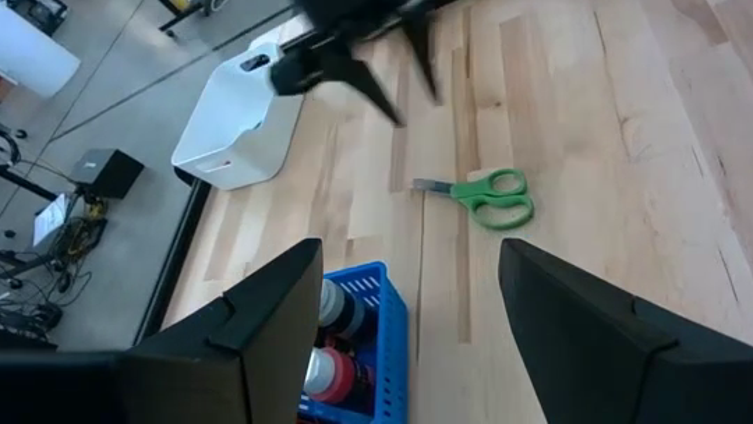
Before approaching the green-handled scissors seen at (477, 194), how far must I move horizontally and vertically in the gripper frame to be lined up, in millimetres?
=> right: 81mm; down: 94mm
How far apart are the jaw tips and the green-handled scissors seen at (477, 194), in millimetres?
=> 298mm
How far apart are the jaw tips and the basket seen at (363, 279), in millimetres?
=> 259mm
